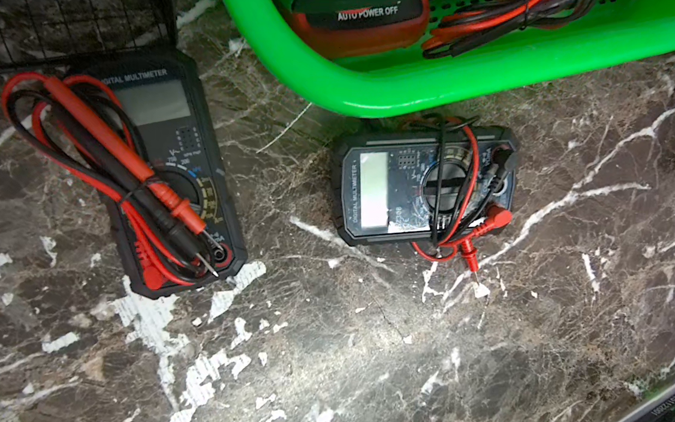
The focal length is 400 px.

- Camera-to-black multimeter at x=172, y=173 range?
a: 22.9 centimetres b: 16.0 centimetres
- a
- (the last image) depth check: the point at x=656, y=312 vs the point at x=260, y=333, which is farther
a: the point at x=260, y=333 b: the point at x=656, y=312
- b
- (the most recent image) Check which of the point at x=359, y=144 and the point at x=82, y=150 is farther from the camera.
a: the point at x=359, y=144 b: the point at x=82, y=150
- a
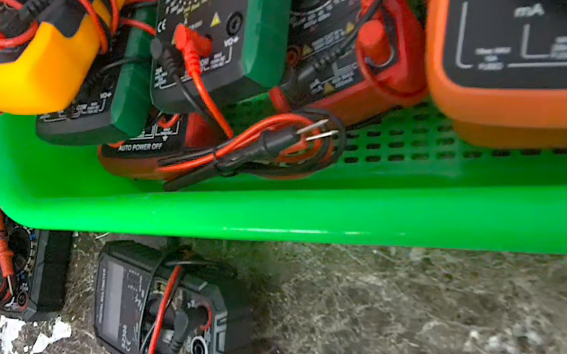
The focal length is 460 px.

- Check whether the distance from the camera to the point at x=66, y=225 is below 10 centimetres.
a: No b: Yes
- a
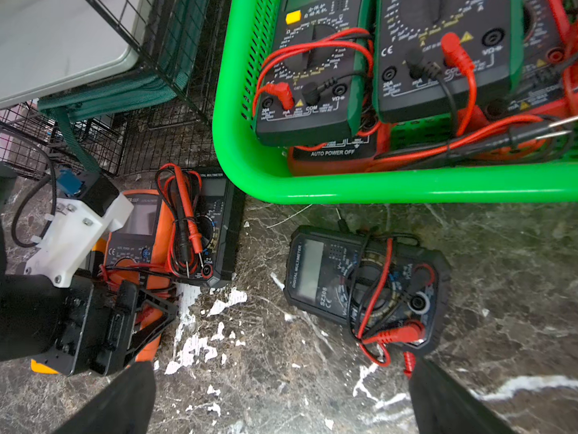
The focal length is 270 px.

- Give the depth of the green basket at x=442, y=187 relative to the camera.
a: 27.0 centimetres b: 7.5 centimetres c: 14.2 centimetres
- c
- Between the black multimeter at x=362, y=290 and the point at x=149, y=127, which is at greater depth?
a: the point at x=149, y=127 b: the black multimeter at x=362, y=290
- a
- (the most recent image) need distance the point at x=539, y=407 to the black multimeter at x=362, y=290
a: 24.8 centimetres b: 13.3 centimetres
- b
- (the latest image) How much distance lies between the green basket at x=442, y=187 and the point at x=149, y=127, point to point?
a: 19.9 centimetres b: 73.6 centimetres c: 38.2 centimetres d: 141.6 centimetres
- c
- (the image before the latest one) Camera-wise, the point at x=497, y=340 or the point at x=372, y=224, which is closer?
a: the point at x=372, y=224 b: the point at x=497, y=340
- a
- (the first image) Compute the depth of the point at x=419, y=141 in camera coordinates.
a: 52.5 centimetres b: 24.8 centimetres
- b
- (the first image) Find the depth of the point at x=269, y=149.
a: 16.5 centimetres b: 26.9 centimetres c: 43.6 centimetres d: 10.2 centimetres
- b
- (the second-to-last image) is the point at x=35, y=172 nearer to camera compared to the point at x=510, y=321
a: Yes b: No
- b
